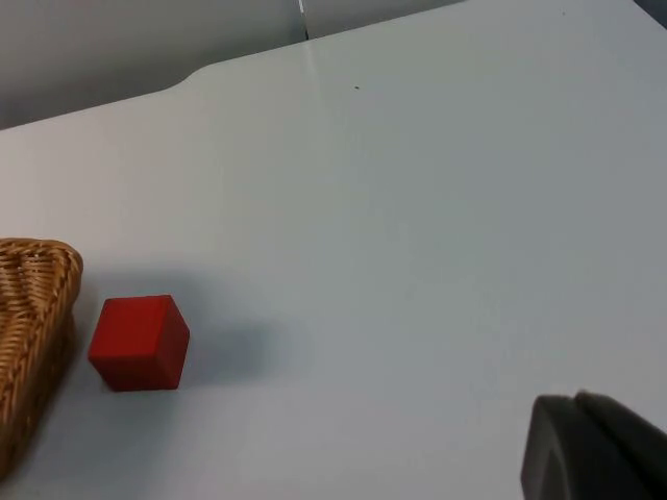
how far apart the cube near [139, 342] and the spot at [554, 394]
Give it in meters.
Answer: 0.277 metres.
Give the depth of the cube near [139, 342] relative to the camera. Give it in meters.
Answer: 0.433 metres.
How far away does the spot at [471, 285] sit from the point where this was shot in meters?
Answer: 0.482 metres.
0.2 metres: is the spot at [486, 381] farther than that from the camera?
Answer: Yes.
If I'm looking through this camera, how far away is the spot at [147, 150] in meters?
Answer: 0.655 metres.
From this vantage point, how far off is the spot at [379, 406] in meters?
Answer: 0.427 metres.
